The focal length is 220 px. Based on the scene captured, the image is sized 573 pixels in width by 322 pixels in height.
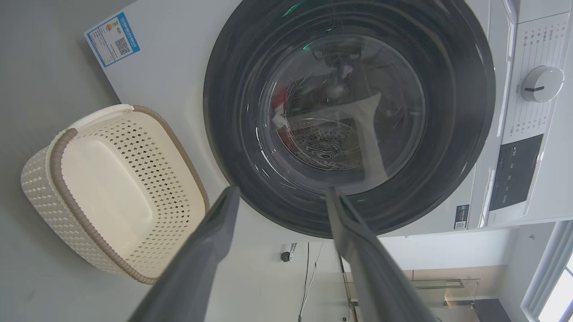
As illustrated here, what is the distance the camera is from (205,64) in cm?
34.7

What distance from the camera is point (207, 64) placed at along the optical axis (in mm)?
346

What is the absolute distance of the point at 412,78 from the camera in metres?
0.334
